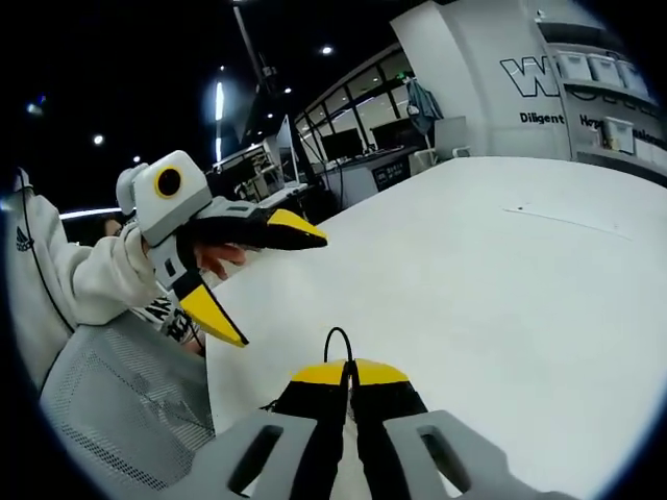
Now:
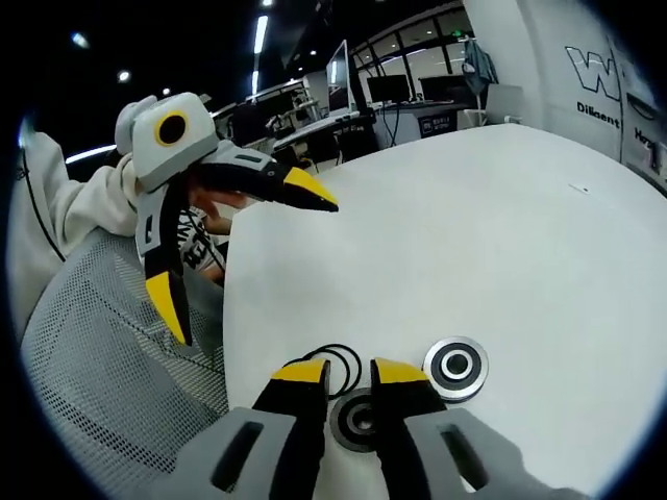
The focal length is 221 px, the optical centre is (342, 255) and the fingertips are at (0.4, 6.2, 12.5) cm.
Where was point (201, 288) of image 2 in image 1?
[186, 357]
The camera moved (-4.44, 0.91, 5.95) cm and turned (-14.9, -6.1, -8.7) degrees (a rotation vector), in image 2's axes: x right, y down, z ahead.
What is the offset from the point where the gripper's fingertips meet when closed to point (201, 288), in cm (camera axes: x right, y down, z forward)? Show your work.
Match in image 1: (186, 357)
Lens distortion: too large to triangulate
Depth ≈ 24.3 cm
Right of the camera ≈ -18.4 cm
Down from the camera ≈ 4.2 cm
Offset = (right, down, depth) - fingertips = (-18.4, 4.2, 24.3) - (0.4, 6.2, 12.5) = (-18.8, -2.0, 11.8) cm
Would the fingertips close on that exact spot? no
